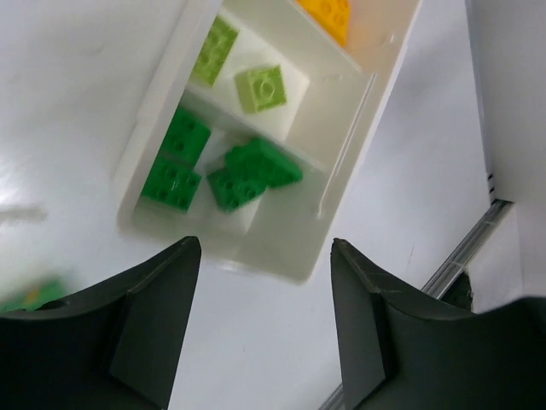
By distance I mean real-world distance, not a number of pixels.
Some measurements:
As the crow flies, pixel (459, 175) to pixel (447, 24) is 215 millimeters.
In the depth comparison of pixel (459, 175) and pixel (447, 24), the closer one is pixel (447, 24).
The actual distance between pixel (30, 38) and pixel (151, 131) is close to 113 millimeters.
